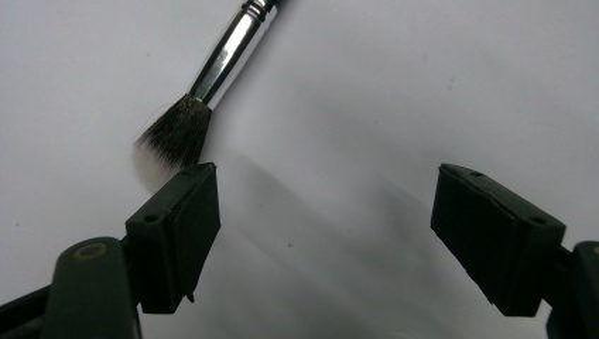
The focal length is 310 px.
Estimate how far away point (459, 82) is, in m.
0.120
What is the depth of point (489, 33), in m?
0.121
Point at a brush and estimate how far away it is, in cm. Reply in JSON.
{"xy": [173, 137], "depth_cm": 10.9}
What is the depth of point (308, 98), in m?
0.121
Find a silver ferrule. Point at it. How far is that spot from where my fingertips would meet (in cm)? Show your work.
Where the fingertips would meet: at (323, 187), depth ≈ 11.2 cm
Silver ferrule: at (252, 19), depth ≈ 11.1 cm
Forward = object depth - fingertip depth = 11.1 - 11.2 = -0.1 cm
Right of the fingertips ≈ -2.6 cm
Down from the fingertips ≈ -6.1 cm
Distance = √(forward² + right² + down²) = √((-0.1)² + (-2.6)² + (-6.1)²) = 6.6 cm
